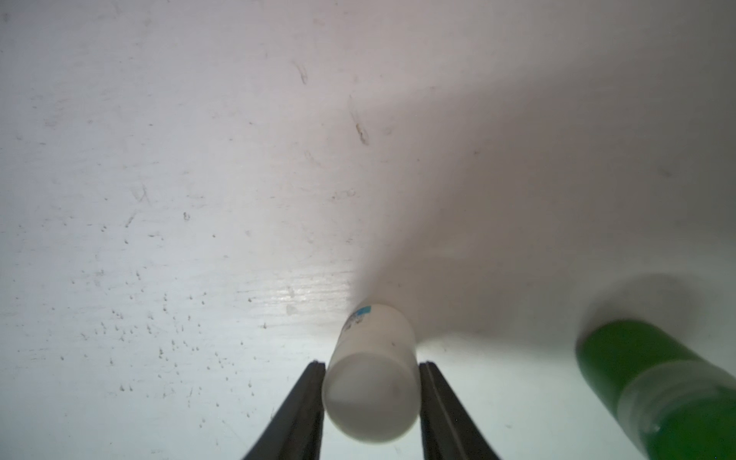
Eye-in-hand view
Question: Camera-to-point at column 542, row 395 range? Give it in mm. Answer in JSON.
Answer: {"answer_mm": 114}

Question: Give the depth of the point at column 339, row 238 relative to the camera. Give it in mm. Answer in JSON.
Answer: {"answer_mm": 111}

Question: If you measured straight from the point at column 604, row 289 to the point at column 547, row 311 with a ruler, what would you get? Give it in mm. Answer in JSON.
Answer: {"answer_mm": 21}

